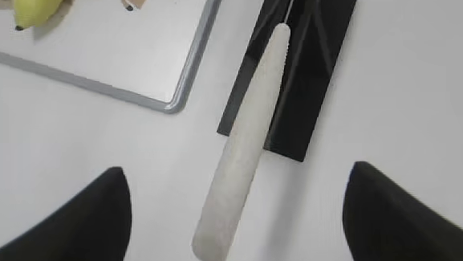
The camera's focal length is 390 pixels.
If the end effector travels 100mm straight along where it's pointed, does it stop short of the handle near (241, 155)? nope
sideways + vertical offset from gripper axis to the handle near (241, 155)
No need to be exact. right by 3mm / down by 26mm
